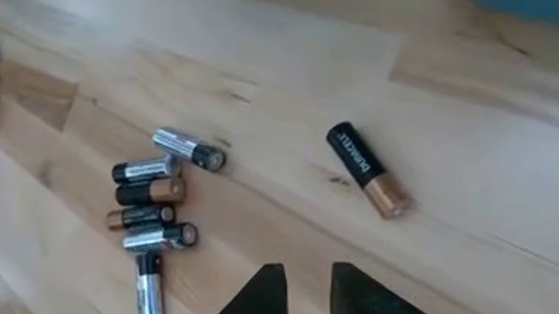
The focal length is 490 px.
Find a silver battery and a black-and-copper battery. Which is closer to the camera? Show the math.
Silver battery: pixel (182, 145), depth ~ 28.0 cm
Black-and-copper battery: pixel (387, 193), depth ~ 20.9 cm
Compare the depths: 20.9 < 28.0
Closer: black-and-copper battery
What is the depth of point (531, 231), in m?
0.185
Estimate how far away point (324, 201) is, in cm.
23.7
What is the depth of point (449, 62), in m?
0.210
